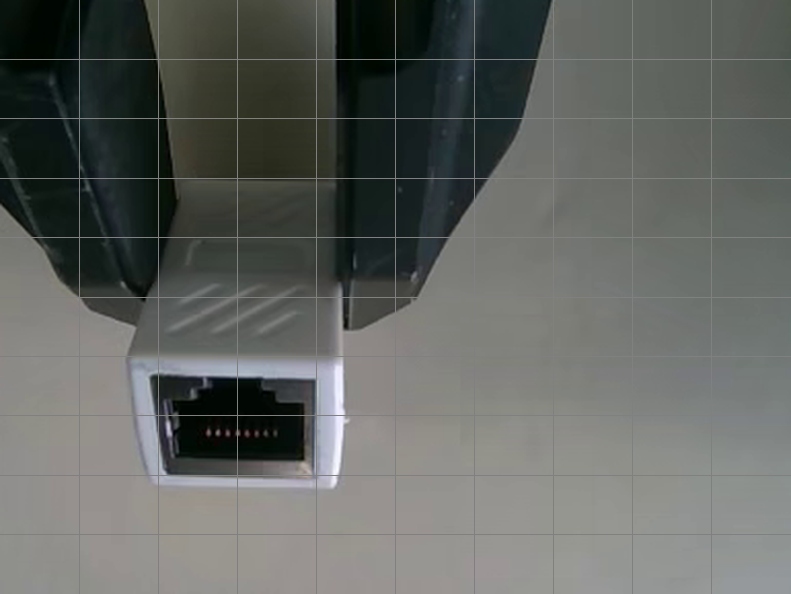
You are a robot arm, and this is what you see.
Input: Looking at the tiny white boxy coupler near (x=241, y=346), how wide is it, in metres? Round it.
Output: 0.02
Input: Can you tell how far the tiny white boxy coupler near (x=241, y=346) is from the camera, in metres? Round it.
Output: 0.08
